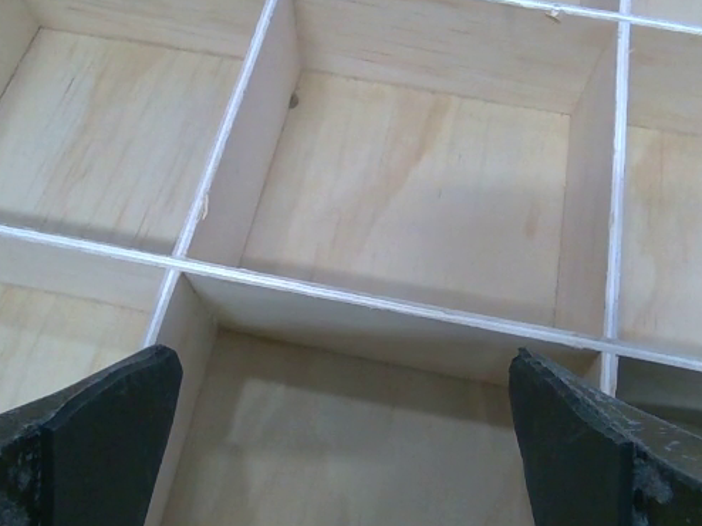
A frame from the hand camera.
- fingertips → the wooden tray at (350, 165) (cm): 9.5
